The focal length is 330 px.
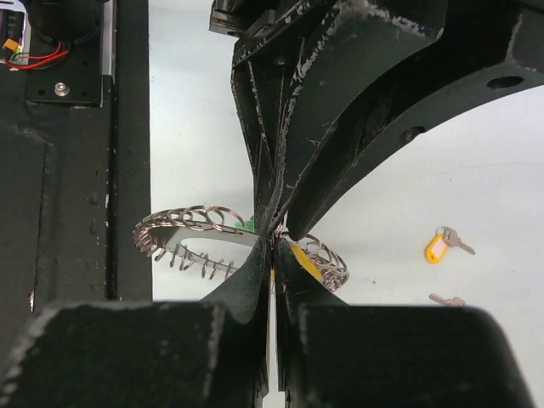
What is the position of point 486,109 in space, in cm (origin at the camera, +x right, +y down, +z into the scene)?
(33.6, -15.4, 52.5)

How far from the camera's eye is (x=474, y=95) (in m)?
0.09

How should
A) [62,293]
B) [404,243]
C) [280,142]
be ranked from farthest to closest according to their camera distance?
[404,243] > [62,293] > [280,142]

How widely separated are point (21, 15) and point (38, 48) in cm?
4.5

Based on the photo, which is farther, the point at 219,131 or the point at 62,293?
the point at 219,131

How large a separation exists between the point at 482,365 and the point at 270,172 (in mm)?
108

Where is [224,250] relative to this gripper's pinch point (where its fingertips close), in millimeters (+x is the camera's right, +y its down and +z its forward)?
(-54, 31, 211)

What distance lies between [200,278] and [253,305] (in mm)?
287

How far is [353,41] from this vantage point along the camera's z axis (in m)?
0.07

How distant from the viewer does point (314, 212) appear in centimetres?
14.5

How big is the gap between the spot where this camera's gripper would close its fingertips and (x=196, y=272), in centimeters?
22.2

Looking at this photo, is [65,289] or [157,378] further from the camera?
[65,289]

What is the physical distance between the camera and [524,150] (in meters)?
0.52

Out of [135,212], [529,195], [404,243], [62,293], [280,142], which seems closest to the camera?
[280,142]

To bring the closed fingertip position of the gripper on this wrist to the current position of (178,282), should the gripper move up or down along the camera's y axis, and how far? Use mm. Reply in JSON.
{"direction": "down", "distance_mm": 62}

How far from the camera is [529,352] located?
422mm

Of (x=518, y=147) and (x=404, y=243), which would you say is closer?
(x=404, y=243)

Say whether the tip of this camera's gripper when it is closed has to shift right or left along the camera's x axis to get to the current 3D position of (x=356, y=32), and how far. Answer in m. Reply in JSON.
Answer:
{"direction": "right", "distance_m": 0.018}

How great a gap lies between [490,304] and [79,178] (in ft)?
1.68

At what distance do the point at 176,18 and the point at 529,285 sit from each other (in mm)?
592

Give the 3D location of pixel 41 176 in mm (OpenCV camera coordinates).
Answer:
(-237, -30, 332)

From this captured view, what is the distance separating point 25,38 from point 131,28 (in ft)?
0.37

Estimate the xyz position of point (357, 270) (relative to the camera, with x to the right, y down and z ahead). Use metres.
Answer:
(0.096, 0.076, 0.393)

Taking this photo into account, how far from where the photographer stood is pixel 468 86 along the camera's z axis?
0.09 metres

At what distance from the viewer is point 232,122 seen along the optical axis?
405mm

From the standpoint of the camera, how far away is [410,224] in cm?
42.9

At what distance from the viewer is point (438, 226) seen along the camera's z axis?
439 millimetres
